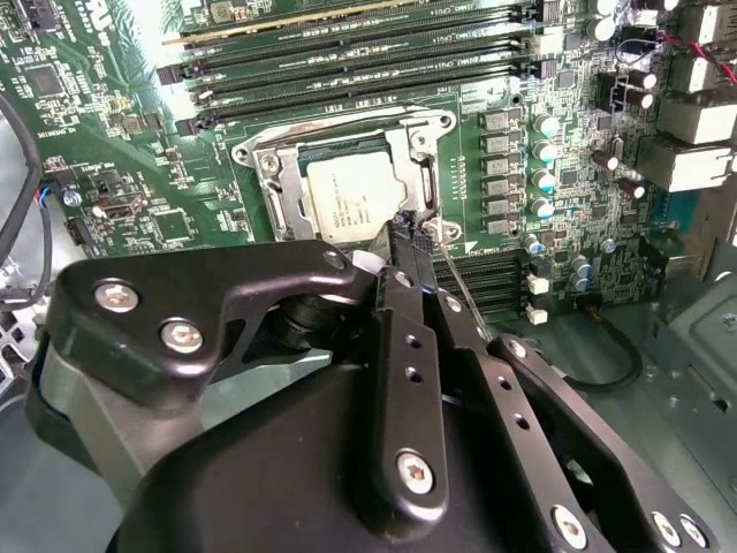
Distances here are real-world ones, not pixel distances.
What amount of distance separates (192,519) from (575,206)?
0.741ft

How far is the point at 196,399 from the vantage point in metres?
0.072

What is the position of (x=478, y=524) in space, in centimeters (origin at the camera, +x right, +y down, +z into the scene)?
(1.7, 3.8, 6.8)

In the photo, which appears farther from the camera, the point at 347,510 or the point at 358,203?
the point at 358,203

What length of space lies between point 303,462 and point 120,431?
0.026 m

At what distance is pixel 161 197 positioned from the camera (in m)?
0.221

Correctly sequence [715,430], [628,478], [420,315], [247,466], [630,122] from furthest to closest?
[630,122]
[715,430]
[420,315]
[628,478]
[247,466]

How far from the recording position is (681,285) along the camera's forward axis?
0.233 meters

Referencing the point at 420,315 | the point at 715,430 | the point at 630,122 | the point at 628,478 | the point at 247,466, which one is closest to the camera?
the point at 247,466

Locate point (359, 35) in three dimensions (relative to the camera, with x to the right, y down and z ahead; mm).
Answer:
(-3, -97, 184)

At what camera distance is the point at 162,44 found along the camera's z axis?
186mm

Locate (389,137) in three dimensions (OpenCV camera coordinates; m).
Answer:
(0.010, -0.060, 0.200)

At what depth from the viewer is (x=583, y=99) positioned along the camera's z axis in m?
0.202

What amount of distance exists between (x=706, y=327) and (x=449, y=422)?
16.6cm

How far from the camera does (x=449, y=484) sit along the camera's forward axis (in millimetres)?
72

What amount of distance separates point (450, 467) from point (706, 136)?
18.7 cm

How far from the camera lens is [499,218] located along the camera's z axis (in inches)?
8.88

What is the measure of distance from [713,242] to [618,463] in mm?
171

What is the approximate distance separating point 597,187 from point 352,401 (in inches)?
7.69

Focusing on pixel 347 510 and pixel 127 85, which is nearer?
pixel 347 510

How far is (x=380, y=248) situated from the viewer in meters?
0.154

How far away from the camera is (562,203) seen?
228 millimetres

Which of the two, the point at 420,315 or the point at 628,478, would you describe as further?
the point at 420,315
